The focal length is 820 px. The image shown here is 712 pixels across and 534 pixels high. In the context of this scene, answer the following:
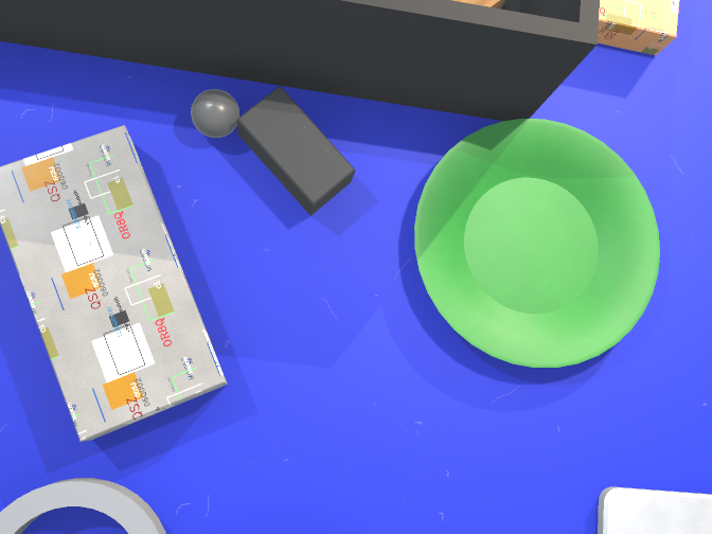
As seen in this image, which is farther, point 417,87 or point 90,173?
point 417,87

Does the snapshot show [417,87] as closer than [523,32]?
No

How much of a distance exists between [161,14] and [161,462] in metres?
0.25

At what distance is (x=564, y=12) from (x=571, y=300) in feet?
0.58

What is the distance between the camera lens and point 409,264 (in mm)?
511

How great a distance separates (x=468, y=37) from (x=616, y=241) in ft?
0.57

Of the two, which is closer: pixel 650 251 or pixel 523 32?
pixel 523 32

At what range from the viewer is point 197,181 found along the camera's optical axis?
50.4cm

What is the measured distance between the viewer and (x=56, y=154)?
465 millimetres

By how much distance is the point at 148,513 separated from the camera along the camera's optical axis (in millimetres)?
453

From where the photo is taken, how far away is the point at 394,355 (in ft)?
1.64

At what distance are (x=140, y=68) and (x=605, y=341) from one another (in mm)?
335

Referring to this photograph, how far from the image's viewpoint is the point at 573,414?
1.660ft

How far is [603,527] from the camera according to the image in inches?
19.13

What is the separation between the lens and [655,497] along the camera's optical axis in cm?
49.1

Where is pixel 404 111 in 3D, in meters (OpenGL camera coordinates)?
(0.031, 0.101, -0.528)

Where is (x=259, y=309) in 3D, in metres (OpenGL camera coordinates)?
(-0.059, -0.026, -0.495)

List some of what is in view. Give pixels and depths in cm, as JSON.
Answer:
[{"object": "box", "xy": [104, 282], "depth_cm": 45.5}, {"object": "ball", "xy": [215, 112], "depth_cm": 48.4}, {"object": "block", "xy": [295, 150], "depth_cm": 48.5}, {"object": "plate", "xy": [537, 243], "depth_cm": 51.9}]
